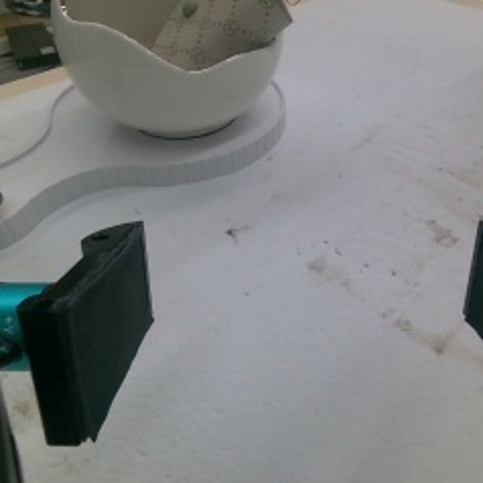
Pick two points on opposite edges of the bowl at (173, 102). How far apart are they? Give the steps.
Actual span ≈ 12.0 cm
Opposite edges: (67, 69), (274, 69)
Span in pixels = 274 - 67 = 207 px
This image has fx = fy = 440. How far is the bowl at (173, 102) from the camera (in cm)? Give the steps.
Depth = focal length × actual span / span in pixels = 440 × 12.0 / 207 = 25.5 cm
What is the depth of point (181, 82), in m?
0.237
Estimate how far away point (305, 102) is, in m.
0.373
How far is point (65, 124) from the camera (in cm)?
30.1
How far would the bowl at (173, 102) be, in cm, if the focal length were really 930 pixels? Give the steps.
Depth = focal length × actual span / span in pixels = 930 × 12.0 / 207 = 53.9 cm
